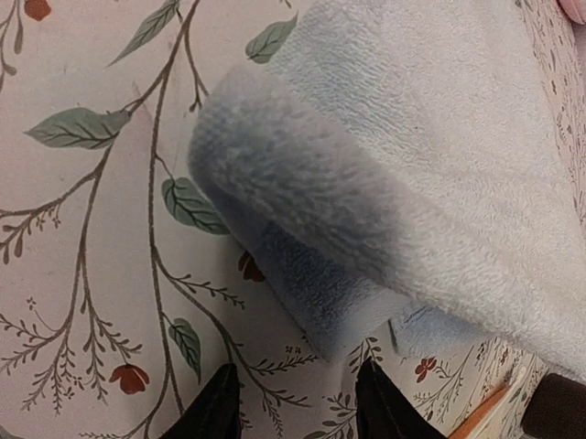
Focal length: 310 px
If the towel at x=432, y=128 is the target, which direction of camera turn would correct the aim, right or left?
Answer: Right
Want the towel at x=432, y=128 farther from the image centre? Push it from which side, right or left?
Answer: Left
